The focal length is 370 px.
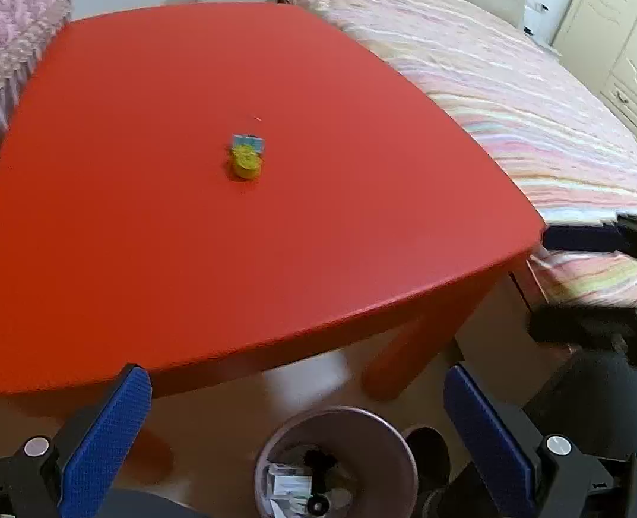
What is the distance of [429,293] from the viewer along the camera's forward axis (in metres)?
0.255

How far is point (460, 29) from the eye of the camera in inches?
48.90

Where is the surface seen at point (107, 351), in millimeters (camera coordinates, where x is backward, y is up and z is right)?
(-172, -50, -115)

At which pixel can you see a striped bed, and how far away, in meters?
(519, 117), 0.698 meters

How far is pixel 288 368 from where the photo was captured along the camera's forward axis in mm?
672

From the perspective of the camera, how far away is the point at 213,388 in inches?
24.19

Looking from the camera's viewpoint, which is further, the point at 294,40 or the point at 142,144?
the point at 294,40

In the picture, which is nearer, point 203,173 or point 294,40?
point 203,173

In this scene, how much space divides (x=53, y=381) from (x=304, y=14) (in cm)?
76.8

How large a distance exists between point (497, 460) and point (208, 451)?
0.594 meters

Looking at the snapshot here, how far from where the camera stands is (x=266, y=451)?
0.388 m

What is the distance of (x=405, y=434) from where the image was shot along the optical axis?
0.621 metres

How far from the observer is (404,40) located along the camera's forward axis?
0.876 meters

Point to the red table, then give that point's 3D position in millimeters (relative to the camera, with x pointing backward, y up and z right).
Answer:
(175, 253), at (-222, 4, -91)

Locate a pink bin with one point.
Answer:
(335,485)

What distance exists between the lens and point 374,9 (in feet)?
3.519

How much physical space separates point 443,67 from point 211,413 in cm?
92.9

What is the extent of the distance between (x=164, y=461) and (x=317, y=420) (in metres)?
0.288

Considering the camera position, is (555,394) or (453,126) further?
(453,126)

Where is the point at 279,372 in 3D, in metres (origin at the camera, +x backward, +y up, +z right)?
(-0.664, -0.213, -0.073)
